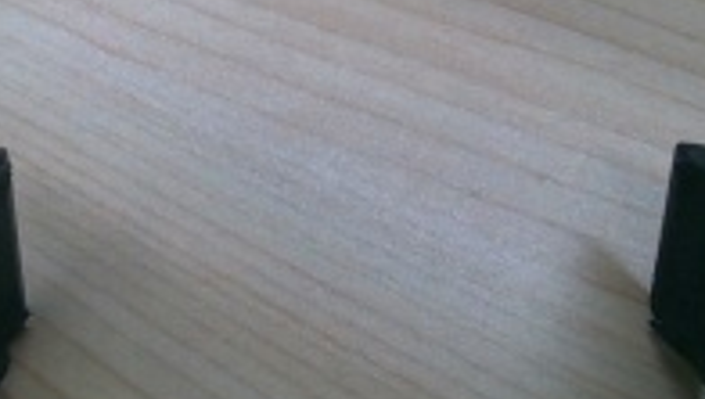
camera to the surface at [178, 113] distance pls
about 4 inches

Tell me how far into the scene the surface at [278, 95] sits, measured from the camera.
about 5 inches

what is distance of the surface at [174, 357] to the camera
about 4 inches

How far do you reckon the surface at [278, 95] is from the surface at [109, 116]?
about 1 inch

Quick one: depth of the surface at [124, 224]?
about 4 inches

